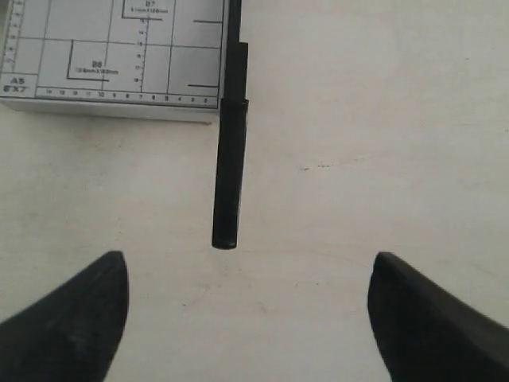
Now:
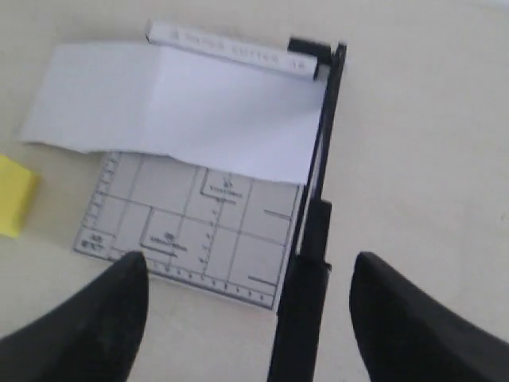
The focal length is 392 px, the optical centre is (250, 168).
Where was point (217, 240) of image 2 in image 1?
[149, 58]
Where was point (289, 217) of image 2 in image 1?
[220, 22]
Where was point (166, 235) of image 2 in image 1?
[93, 63]
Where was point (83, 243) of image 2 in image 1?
[5, 88]
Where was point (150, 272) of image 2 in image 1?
[84, 101]
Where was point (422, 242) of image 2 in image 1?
[355, 32]
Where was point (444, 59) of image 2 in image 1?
out of view
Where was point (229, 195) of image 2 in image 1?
[153, 13]
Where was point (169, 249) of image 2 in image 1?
[99, 75]
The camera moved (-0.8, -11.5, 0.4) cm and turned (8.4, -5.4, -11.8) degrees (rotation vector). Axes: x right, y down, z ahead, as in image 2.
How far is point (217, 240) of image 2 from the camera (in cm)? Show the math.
In image 1: (149, 58)
Lens distortion: small
Without the rotation = (149, 58) rotated by (-8.4, 5.4, 11.8) degrees = (207, 105)
Parallax in y = 105 − 240 = -135 px
Pixels from centre = 105 − 168 = -63 px
Depth = (focal length × move down − pixels from centre × move ahead) / parallax = (392 × (-11.5) − (-63) × 0.4) / (-135) = (-4508 − (-25.2)) / (-135) = -4482.8 / (-135) = 33.2 cm
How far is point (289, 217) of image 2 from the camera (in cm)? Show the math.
In image 1: (220, 22)
Lens distortion: small
Without the rotation = (220, 22) rotated by (-8.4, 5.4, 11.8) degrees = (281, 85)
Parallax in y = 85 − 217 = -132 px
Pixels from centre = 85 − 168 = -83 px
Depth = (focal length × move down − pixels from centre × move ahead) / parallax = (392 × (-11.5) − (-83) × 0.4) / (-132) = (-4508 − (-33.2)) / (-132) = -4474.8 / (-132) = 33.9 cm
